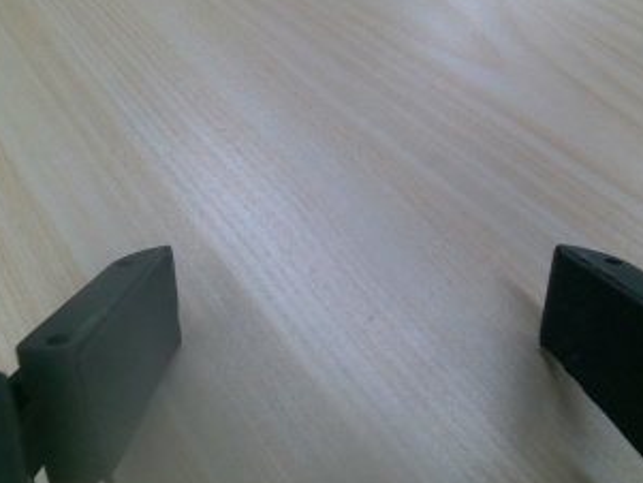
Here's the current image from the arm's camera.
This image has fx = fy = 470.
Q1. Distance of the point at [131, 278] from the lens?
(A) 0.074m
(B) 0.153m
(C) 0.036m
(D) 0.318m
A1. A

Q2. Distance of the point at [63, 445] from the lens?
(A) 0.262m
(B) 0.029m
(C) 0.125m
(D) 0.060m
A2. D

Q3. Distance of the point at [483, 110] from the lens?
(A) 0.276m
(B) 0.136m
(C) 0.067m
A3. B

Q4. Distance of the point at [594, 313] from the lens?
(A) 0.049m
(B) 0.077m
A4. B

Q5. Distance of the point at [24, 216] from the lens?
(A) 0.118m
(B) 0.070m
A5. A

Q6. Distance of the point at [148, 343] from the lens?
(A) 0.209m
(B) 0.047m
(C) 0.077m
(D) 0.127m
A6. C

